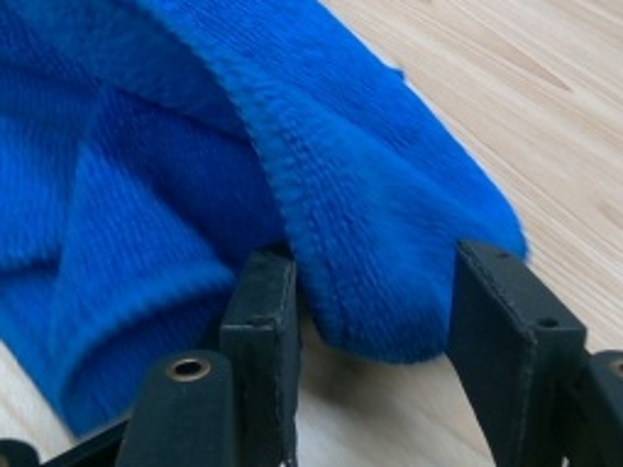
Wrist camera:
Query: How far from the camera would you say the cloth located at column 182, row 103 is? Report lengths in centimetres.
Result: 12.1
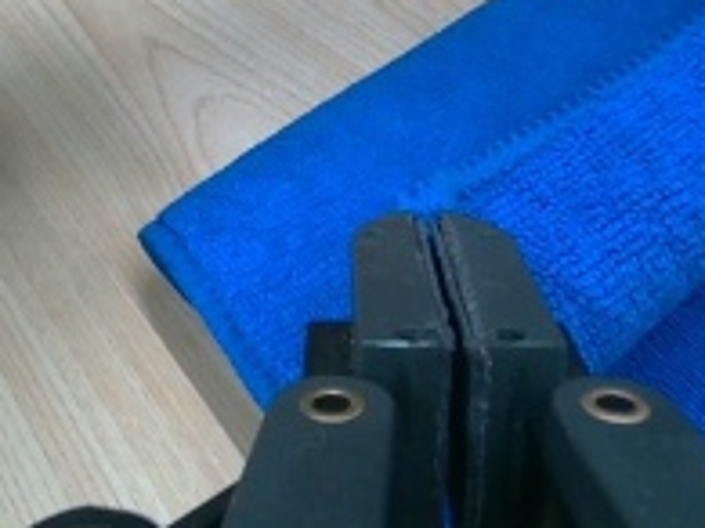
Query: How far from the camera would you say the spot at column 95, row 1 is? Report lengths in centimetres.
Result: 23.2
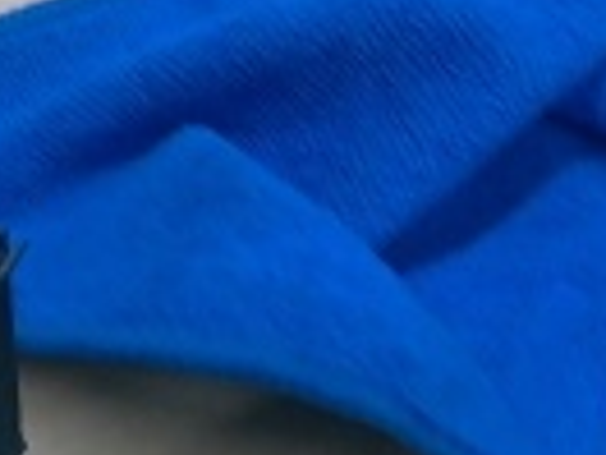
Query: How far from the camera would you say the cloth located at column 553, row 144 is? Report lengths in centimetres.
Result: 20.7
